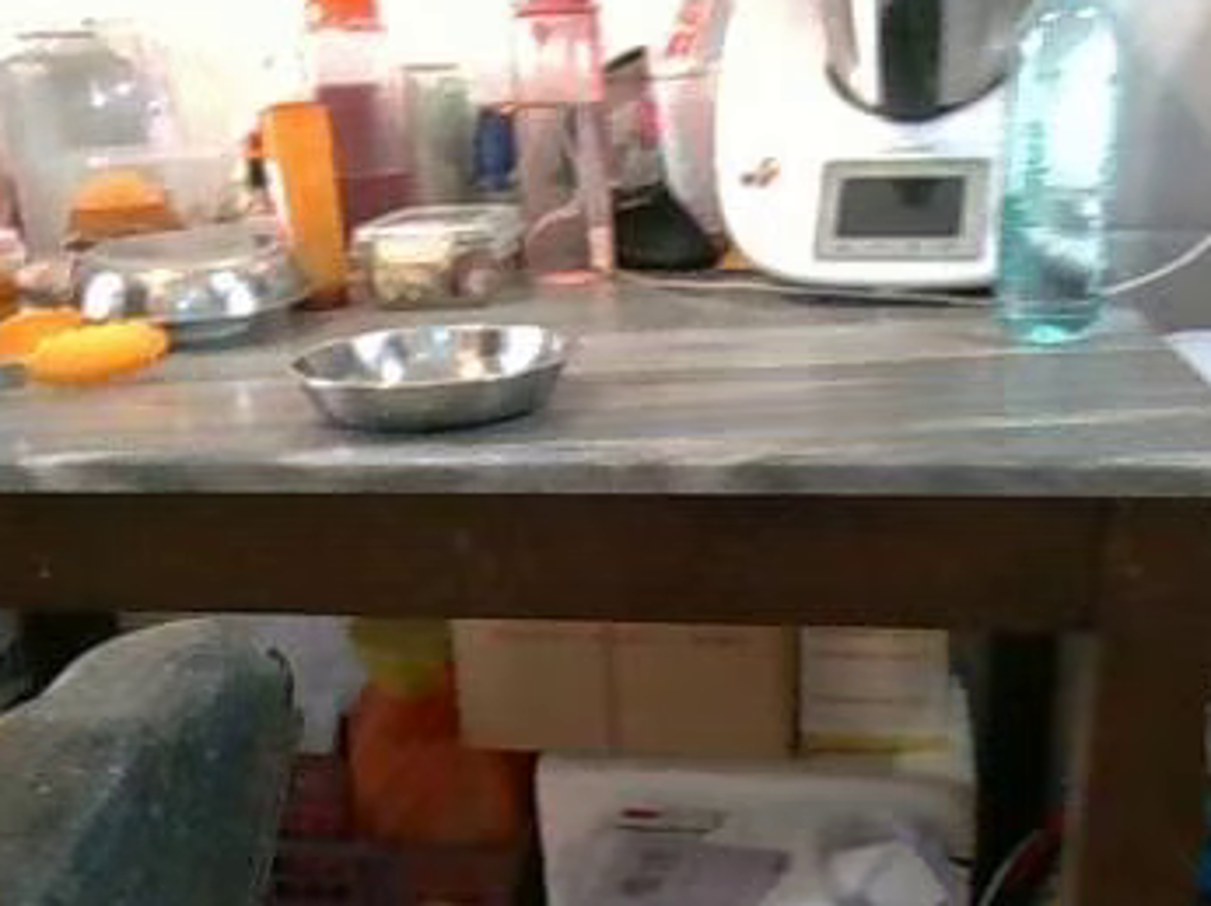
- approx. length of the steel bowl at (x=215, y=278): 0.151 metres
- the steel bowl at (x=215, y=278) z distance from camera: 0.981 metres
